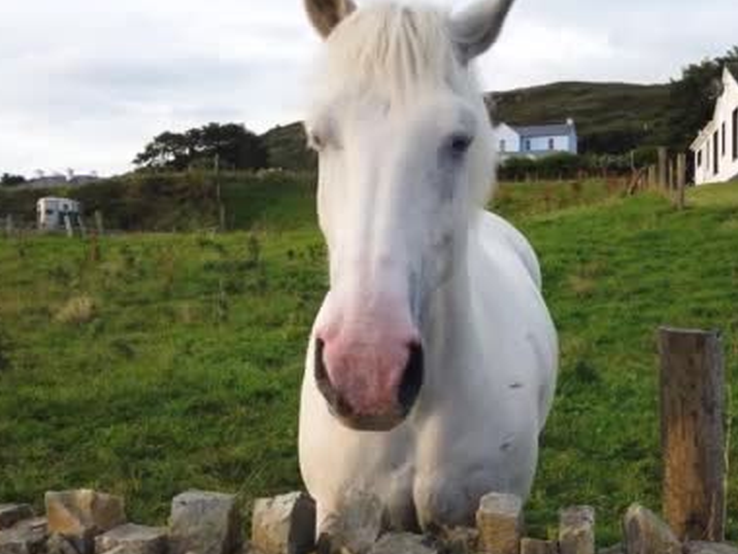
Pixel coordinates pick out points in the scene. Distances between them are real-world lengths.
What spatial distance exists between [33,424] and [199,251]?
11336 millimetres

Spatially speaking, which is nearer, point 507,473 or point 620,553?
point 620,553

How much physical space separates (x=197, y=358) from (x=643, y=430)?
490 centimetres

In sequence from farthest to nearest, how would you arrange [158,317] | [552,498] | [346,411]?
[158,317]
[552,498]
[346,411]

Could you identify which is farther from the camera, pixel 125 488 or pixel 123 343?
pixel 123 343

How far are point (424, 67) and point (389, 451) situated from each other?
120cm

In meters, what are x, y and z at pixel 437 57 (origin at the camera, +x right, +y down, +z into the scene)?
(0.19, -0.62, 2.57)

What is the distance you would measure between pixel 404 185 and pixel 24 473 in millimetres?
5036

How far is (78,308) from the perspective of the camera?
12656 mm

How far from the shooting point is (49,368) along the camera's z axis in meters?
9.69

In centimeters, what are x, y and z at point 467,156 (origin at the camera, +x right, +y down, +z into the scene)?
(29, -35, 264)

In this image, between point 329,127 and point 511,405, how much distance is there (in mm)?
1244

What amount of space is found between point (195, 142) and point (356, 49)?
242 ft

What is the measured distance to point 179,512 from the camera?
223 cm

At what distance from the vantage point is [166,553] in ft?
7.37

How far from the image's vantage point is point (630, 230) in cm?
1819

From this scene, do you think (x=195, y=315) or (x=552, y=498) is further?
(x=195, y=315)

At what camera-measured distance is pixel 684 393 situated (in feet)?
8.47

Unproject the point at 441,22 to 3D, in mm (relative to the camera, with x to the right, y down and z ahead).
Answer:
(219, -761, 2726)

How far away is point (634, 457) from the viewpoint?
6408mm

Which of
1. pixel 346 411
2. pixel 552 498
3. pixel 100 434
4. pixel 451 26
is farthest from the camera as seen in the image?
pixel 100 434

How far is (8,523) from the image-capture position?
2.52m

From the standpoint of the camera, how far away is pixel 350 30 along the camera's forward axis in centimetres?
263
